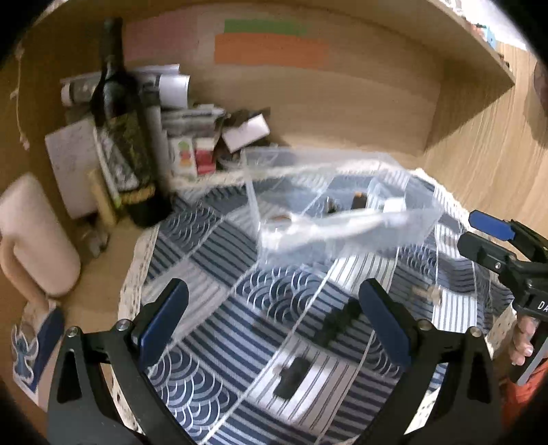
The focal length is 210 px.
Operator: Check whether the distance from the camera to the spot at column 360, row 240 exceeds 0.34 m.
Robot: no
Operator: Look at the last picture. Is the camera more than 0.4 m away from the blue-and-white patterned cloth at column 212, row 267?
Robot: no
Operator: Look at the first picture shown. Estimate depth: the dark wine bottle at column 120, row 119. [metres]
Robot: 0.162
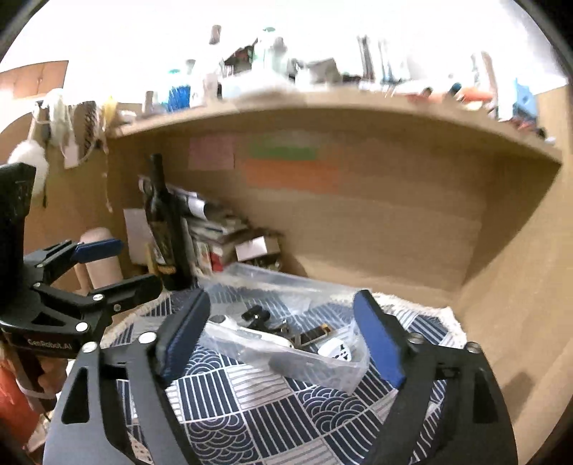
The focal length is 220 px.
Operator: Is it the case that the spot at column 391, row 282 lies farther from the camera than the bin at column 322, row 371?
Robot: yes
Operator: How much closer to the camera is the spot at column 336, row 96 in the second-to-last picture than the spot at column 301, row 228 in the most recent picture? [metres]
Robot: 0.122
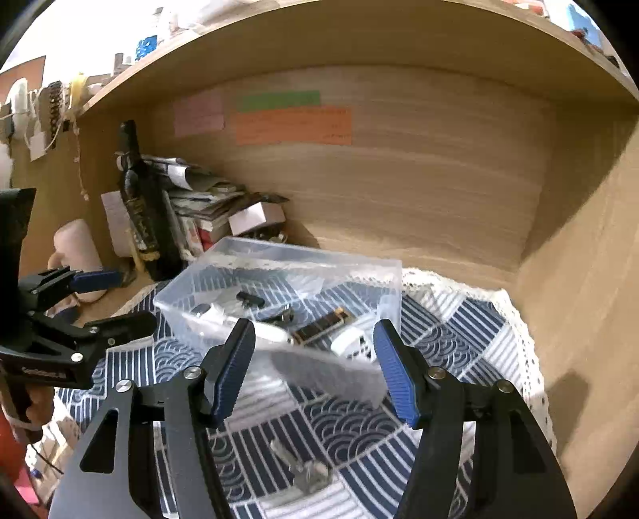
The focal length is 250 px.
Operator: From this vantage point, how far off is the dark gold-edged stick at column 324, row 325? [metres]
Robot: 0.288
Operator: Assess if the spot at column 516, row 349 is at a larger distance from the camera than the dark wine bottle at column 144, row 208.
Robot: no
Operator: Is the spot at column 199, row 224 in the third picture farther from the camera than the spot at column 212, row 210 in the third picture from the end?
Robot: yes
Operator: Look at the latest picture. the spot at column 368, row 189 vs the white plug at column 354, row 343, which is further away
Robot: spot at column 368, row 189
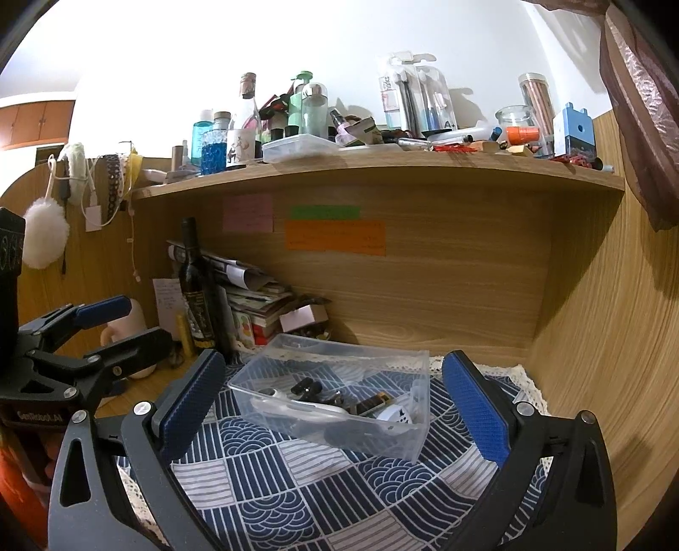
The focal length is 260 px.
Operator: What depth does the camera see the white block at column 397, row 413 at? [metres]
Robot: 0.296
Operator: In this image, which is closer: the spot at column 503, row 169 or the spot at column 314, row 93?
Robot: spot at column 503, row 169
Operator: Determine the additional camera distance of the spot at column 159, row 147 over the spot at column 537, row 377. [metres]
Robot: 0.304
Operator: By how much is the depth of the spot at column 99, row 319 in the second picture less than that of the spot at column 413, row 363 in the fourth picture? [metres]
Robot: 0.315
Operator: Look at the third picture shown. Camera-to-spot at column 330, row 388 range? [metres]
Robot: 0.215
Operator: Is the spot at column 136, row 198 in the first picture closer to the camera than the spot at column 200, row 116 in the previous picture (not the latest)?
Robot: yes
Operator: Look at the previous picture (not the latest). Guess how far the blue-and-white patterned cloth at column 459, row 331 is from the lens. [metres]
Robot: 0.278
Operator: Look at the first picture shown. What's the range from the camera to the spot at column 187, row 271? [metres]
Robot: 0.214
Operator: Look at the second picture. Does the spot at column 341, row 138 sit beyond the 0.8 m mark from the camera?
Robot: no
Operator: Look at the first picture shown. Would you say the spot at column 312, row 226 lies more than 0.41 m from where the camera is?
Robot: no
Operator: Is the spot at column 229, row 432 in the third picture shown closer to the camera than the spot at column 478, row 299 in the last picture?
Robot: yes
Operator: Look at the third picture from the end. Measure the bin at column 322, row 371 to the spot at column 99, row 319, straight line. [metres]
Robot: 0.240
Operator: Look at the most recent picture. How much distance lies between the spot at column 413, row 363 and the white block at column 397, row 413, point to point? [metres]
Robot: 0.115
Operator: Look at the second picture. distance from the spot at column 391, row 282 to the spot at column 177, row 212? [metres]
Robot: 0.467
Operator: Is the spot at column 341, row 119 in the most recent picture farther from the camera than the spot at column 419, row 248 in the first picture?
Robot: yes
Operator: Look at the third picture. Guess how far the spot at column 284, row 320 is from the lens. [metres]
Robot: 0.301
